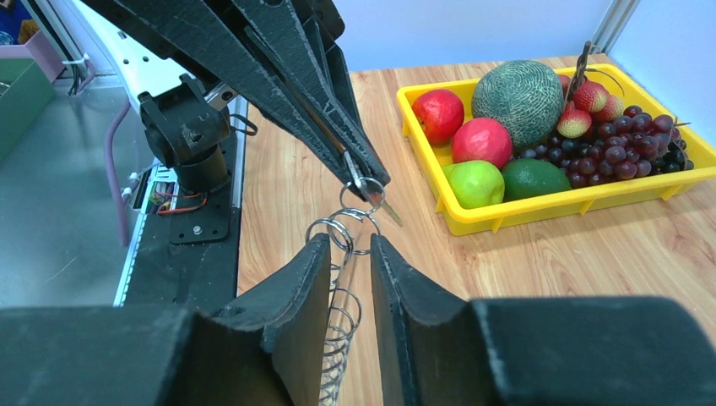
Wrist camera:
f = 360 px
distance point (524, 255) to point (283, 106) (centimeters): 39
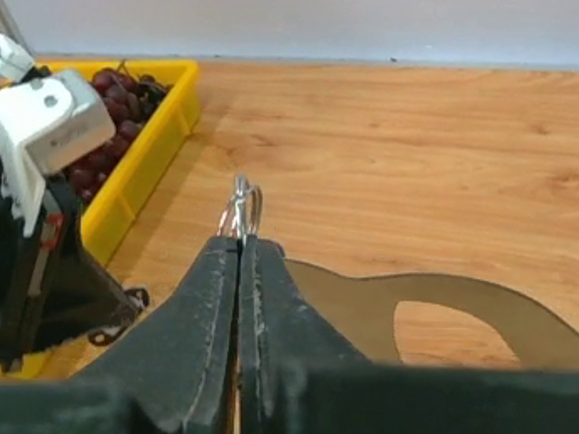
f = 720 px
distance point (308, 73) to point (145, 103) (centimeters): 19
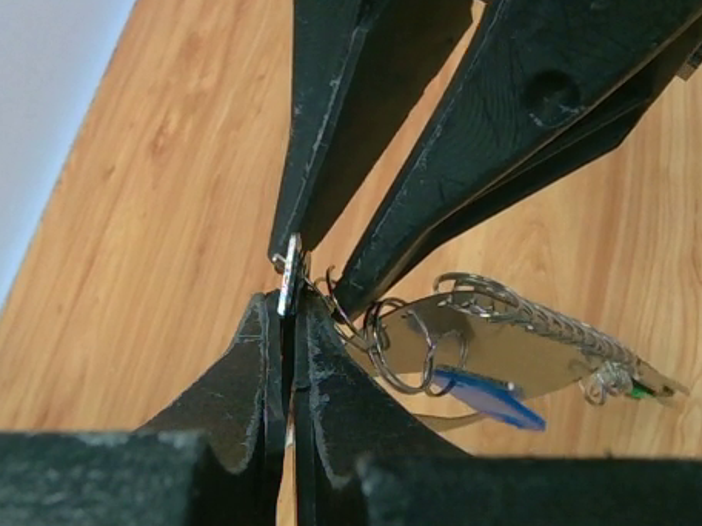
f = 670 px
distance point (316, 134) to point (279, 352) (centimeters): 4
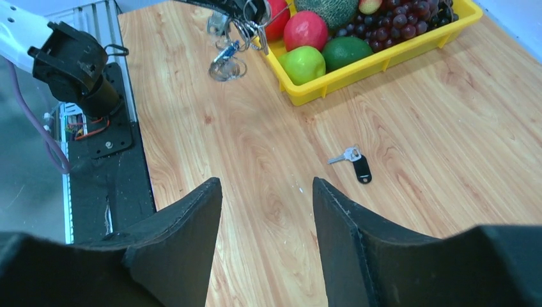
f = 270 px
distance point (512, 255) to point (307, 110) (centimeters): 44
